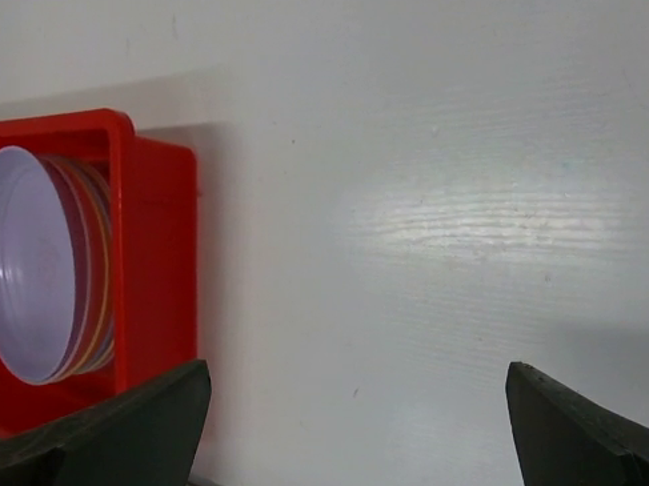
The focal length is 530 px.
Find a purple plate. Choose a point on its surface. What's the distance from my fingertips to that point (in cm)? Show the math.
Where the fingertips would meet: at (355, 373), depth ≈ 14.9 cm
Purple plate: at (24, 270), depth ≈ 48.4 cm
Ahead = object depth - fingertip depth = 48.4 - 14.9 = 33.5 cm
Right of the fingertips ≈ -32.3 cm
Down from the fingertips ≈ -5.2 cm
Distance = √(ahead² + right² + down²) = √(33.5² + (-32.3)² + (-5.2)²) = 46.8 cm
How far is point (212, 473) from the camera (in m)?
0.450
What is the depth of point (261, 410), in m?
0.407
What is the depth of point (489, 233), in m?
0.294
